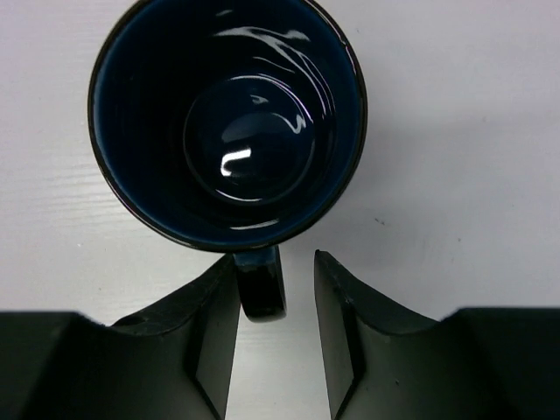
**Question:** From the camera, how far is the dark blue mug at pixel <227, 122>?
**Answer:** Approximately 0.165 meters.

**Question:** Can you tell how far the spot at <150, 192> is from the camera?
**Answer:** That's 0.126 meters.

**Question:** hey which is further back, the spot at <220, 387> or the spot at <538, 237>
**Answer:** The spot at <538, 237> is farther.

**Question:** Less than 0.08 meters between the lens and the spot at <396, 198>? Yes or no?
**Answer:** No

